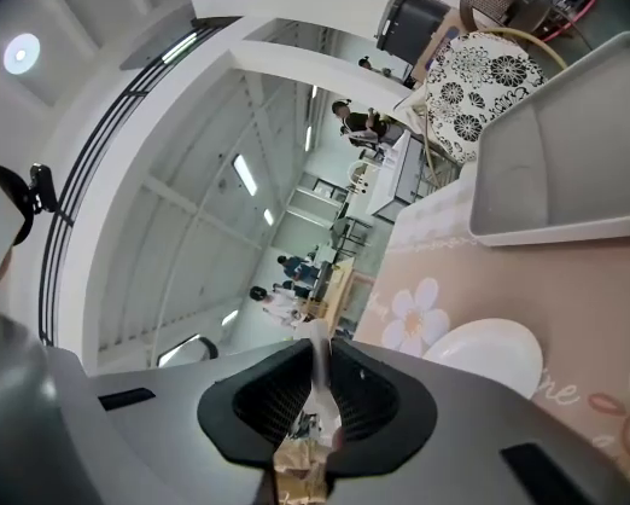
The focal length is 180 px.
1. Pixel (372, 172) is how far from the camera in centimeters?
About 392.3 cm from the camera.
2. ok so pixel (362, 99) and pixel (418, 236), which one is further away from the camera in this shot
I think pixel (362, 99).
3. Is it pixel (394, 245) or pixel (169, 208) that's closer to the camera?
Pixel (394, 245) is in front.
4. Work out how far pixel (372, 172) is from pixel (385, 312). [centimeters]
That's roughly 422.8 cm.
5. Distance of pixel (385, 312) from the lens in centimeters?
About 39.5 cm.
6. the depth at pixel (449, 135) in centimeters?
44.1 cm, roughly.
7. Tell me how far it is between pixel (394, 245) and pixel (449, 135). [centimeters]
~41.7 cm
